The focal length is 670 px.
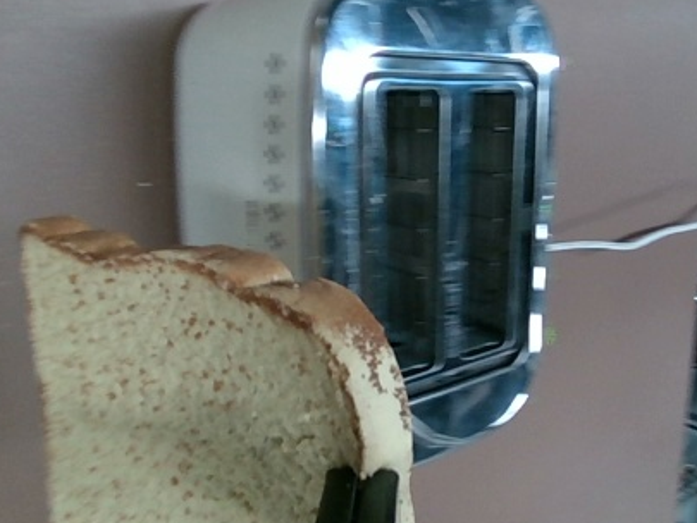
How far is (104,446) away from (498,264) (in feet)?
0.765

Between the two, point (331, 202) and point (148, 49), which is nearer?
point (331, 202)

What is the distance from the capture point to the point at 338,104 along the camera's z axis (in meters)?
0.277

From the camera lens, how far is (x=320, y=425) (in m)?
0.158

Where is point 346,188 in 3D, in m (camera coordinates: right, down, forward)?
(0.000, -0.031, 0.288)

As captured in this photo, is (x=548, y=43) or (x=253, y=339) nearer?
(x=253, y=339)

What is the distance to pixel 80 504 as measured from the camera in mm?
209

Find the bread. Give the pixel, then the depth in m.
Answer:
[195, 399], 0.180 m

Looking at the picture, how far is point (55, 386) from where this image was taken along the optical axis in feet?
0.684

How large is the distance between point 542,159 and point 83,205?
0.870 feet

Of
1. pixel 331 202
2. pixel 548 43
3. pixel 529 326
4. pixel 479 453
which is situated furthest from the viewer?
pixel 479 453

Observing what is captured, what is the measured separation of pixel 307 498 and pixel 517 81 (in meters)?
0.245

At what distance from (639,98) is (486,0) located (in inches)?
17.83

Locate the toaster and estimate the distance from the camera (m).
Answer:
(427, 209), 0.320 m

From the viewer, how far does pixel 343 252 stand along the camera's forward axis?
11.59 inches

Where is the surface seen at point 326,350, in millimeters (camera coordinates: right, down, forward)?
(-5, 20, 152)

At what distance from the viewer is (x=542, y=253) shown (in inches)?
14.60

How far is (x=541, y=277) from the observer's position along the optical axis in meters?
0.375

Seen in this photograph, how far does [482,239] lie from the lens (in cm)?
37.2
